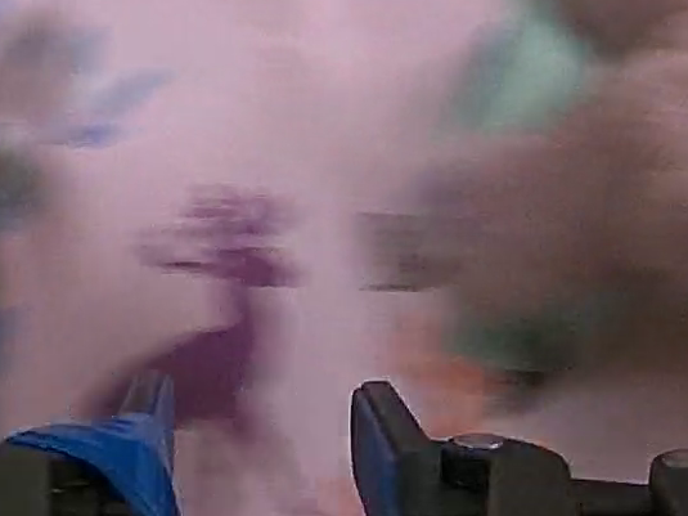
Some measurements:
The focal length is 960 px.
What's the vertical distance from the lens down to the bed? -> roughly 21.2 centimetres
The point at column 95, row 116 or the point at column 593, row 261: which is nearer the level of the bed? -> the point at column 95, row 116
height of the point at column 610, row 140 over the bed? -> roughly 6.3 centimetres
